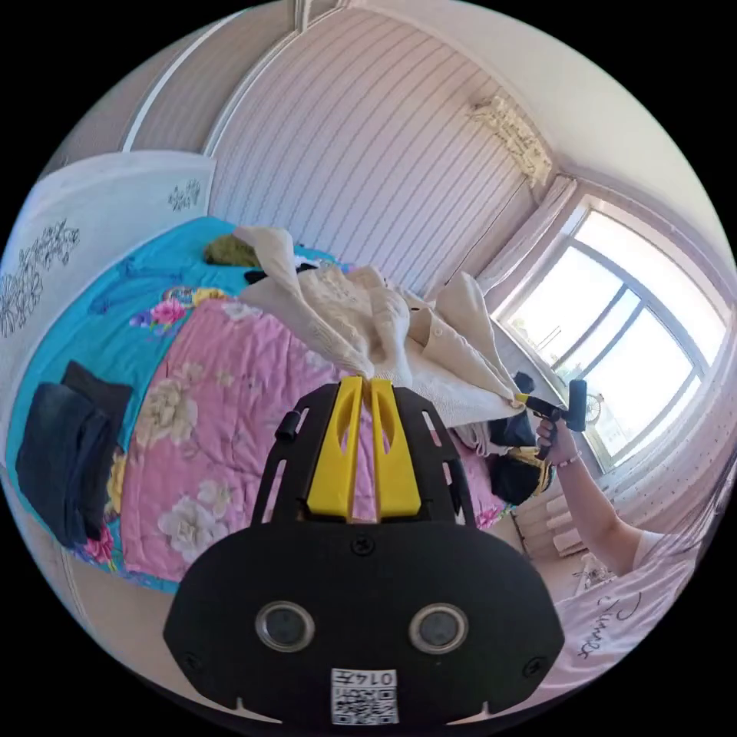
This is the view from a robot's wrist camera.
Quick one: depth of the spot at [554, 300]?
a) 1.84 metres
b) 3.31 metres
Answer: a)
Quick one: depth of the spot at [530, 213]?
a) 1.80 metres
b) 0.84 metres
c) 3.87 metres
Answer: a)
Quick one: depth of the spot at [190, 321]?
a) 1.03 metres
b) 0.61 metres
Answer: b)
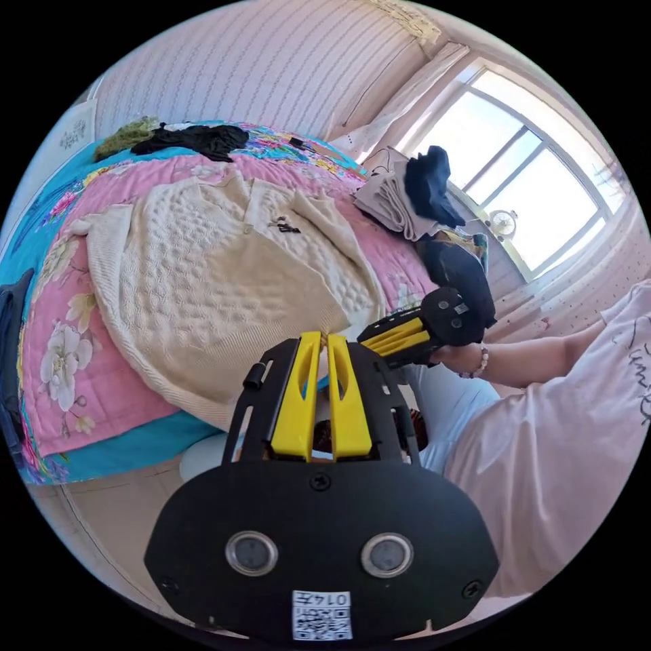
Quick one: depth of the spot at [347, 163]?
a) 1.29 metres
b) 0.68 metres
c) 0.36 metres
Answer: a)
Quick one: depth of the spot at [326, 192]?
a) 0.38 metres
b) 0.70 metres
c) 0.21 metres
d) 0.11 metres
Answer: b)
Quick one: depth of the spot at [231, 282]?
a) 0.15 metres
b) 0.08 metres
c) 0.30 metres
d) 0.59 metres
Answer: c)
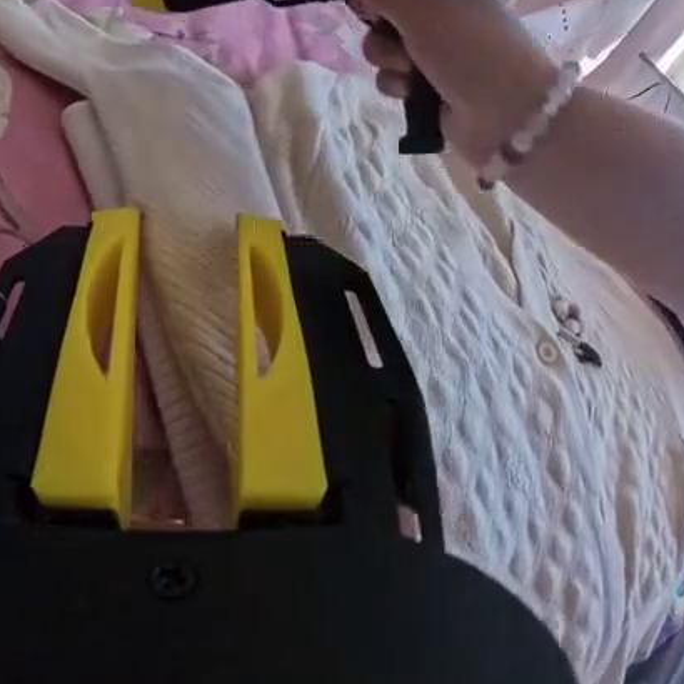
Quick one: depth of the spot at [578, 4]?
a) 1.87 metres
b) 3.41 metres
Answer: a)
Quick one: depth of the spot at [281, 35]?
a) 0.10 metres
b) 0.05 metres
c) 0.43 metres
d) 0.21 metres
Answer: c)
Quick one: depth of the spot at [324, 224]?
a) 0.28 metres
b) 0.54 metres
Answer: a)
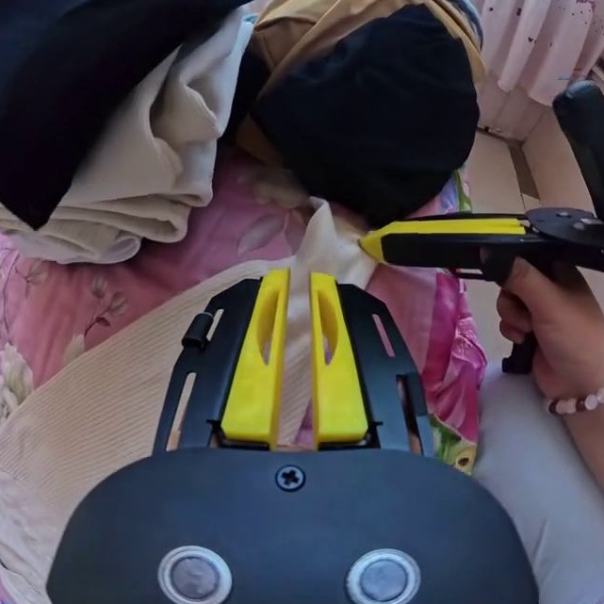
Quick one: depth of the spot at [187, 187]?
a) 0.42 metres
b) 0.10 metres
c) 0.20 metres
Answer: c)
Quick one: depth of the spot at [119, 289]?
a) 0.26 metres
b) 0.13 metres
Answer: a)
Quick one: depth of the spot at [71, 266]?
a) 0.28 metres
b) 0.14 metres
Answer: a)
